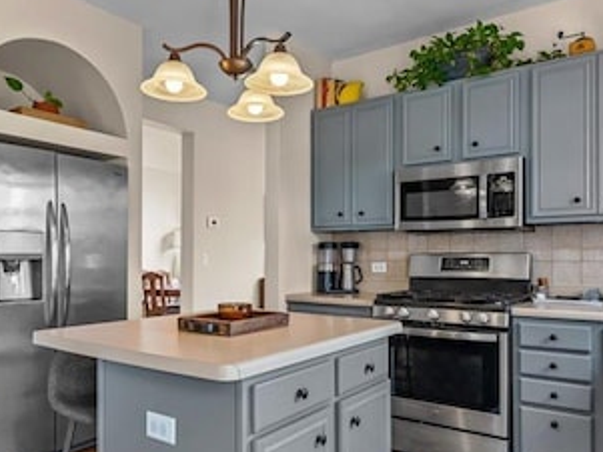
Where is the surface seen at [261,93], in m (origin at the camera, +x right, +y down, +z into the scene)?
(-0.16, -0.50, 2.21)

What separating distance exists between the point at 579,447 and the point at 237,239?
4.26 m

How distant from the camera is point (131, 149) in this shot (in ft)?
11.9

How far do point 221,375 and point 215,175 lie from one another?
187 inches

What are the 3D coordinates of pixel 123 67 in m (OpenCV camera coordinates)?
(-1.16, -1.01, 3.64)

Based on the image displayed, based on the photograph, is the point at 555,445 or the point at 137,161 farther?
the point at 137,161

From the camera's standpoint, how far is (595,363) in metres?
2.76

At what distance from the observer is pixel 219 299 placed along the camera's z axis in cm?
610

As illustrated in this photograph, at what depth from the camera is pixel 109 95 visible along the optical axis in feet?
11.7

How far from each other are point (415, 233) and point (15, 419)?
275 centimetres

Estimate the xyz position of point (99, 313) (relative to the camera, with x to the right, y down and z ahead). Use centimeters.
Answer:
(-121, 52, 327)

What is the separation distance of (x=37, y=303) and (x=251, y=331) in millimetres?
1673

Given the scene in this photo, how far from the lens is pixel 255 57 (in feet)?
14.2

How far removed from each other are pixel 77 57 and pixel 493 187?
2601 millimetres

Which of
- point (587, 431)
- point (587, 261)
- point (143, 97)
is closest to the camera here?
point (587, 431)

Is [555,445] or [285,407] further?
[555,445]

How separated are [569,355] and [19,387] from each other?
111 inches

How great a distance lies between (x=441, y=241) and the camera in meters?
3.89

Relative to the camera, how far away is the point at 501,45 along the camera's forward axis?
3.50m

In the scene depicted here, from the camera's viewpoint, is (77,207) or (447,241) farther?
(447,241)

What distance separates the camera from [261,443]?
1.48 meters

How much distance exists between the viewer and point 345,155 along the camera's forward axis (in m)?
4.06

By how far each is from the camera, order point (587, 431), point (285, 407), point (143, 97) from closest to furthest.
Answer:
1. point (285, 407)
2. point (587, 431)
3. point (143, 97)
